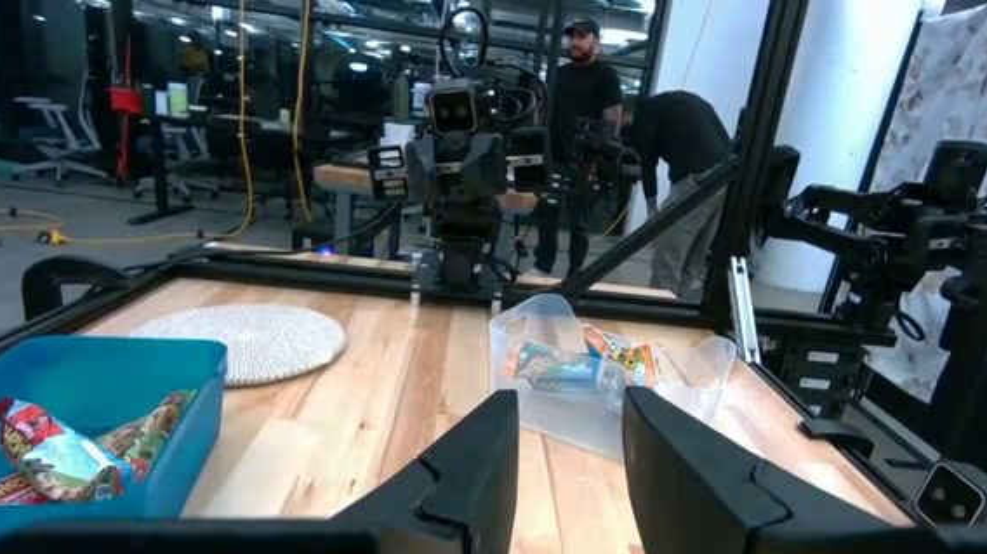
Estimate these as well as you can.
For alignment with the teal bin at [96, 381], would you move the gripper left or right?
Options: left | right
left
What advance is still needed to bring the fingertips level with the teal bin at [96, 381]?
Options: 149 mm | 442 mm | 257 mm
257 mm
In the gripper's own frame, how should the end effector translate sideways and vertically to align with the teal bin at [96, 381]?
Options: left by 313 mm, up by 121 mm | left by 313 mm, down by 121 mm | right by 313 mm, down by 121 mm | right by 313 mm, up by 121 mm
left by 313 mm, down by 121 mm
